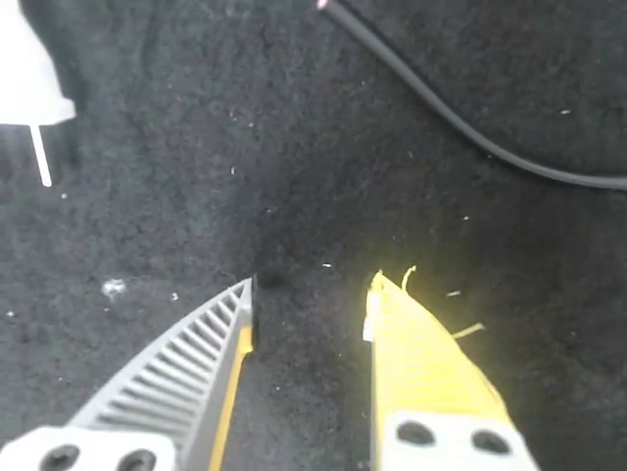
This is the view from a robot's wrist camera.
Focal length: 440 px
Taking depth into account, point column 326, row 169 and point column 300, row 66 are 3 cm apart.
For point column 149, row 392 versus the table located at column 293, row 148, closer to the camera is point column 149, row 392.
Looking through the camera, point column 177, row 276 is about 13 cm away.
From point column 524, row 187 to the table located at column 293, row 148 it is 6 cm.
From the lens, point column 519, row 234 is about 12 cm away.
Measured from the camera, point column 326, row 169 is 12 cm away.
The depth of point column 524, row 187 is 12 cm.
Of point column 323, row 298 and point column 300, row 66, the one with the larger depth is point column 323, row 298.
